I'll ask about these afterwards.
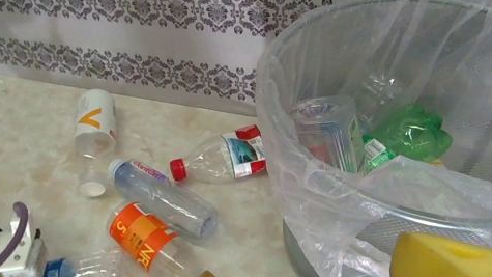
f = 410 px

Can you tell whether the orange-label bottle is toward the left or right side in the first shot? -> left
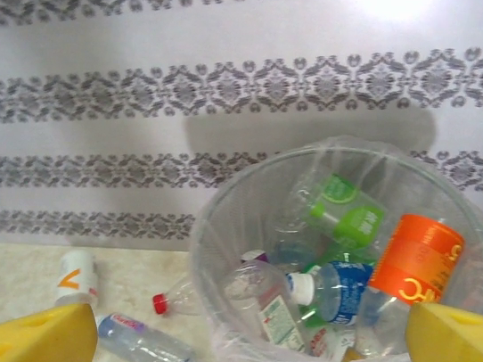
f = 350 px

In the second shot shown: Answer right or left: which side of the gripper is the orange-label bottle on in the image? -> right
